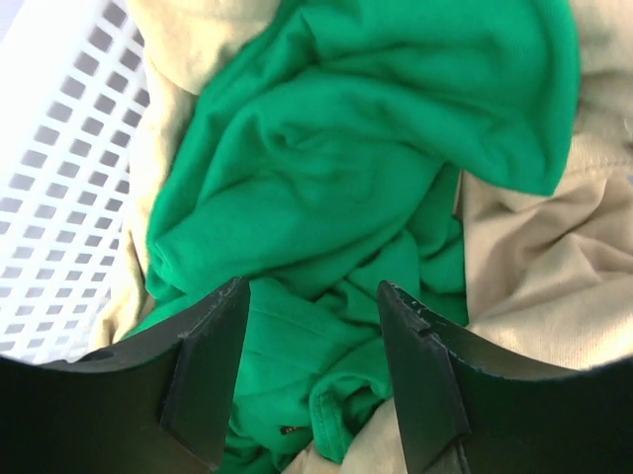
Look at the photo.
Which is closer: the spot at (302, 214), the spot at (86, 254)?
The spot at (302, 214)

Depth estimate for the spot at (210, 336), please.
9.7 cm

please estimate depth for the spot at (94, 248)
19.1 cm

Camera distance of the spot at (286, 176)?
15.5 cm

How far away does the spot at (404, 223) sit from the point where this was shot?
15.8 cm

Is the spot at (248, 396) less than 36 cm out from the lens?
Yes

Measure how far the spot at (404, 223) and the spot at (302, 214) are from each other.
4.2 cm

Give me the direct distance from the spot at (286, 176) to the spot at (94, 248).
10.9 cm

